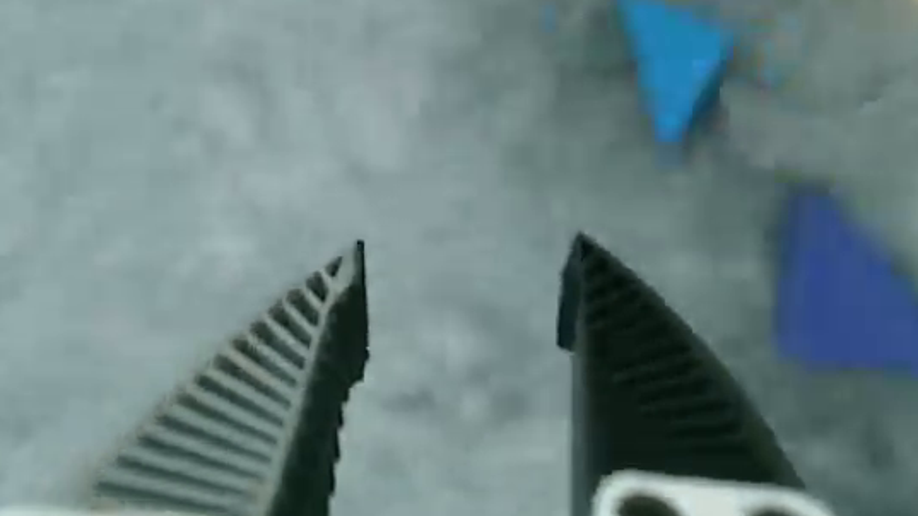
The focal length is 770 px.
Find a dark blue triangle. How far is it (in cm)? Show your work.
Location: (848, 298)
Edges: (806, 361), (896, 275)
Span in pixels = sqrt((896 - 806)^2 + (361 - 275)^2) = 124 px
Physical span ≈ 3.1 cm
Depth = focal length * physical span / span in pixels = 770 * 3.1 / 124 = 19.2 cm
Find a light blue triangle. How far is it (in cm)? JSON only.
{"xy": [674, 57], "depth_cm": 20.7}
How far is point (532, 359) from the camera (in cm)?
22.1
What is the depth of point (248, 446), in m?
0.086
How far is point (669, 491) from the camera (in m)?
0.074
